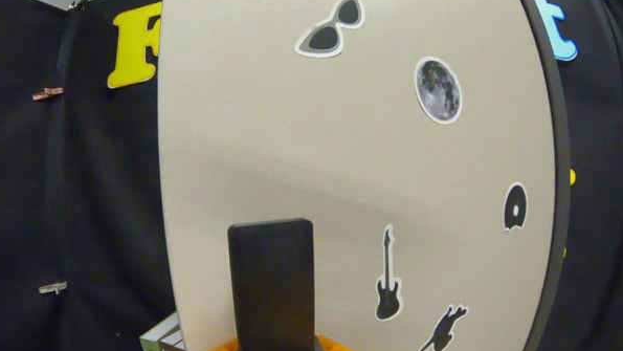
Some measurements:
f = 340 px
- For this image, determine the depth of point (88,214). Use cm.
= 79.1
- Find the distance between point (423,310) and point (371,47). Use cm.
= 14.3
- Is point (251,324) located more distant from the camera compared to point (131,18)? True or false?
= False.
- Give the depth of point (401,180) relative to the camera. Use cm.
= 14.4
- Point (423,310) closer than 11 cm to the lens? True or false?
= False.
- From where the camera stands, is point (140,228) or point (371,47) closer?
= point (371,47)
